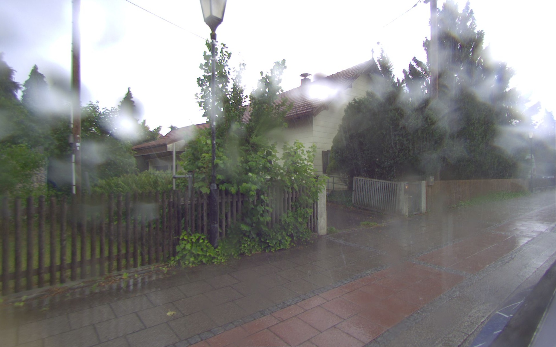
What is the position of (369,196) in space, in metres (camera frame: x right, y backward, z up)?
(3.34, -10.10, -0.90)

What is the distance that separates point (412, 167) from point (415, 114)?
1801 mm

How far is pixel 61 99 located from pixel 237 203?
38303mm

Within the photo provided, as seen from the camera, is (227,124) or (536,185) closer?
(227,124)

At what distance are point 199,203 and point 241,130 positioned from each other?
8.83ft

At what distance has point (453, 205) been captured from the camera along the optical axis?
1106 cm

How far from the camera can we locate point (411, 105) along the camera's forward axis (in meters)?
9.43

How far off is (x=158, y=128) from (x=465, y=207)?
101 ft

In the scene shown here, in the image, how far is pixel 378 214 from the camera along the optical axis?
9.08 m

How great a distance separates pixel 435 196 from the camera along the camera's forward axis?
1024 cm

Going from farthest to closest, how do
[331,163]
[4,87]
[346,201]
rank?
[4,87], [331,163], [346,201]

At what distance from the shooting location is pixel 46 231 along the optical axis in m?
6.31

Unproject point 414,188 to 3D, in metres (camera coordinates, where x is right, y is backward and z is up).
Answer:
(4.53, -9.30, -0.58)

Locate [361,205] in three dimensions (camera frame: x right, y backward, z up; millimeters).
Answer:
(3084, -10113, -1193)

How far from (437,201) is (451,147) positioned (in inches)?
222

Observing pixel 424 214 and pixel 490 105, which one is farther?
pixel 490 105

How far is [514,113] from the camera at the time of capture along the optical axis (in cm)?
1530

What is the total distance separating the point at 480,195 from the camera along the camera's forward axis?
1313cm

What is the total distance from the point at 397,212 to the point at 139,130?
31.2m

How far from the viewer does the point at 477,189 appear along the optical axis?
13.0m

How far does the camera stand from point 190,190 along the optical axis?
505 cm

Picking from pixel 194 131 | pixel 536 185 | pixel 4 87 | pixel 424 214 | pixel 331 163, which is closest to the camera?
pixel 194 131
